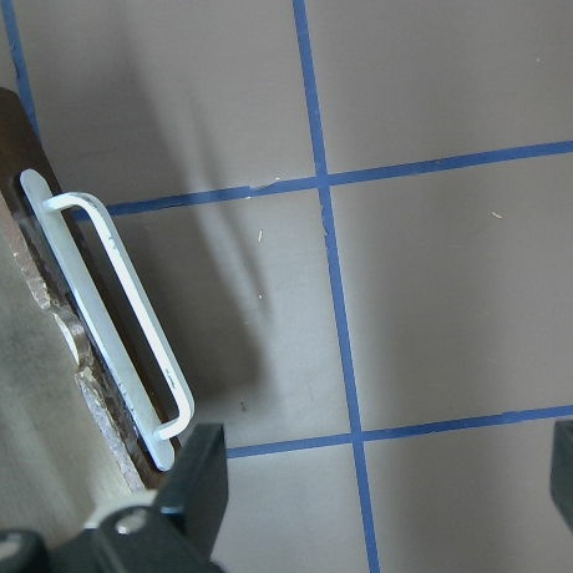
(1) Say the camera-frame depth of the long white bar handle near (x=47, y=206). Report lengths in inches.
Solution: ~13.6 in
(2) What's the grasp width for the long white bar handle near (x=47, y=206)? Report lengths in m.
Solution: ~0.037 m
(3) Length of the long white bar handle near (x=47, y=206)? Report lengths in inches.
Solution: ~6.4 in
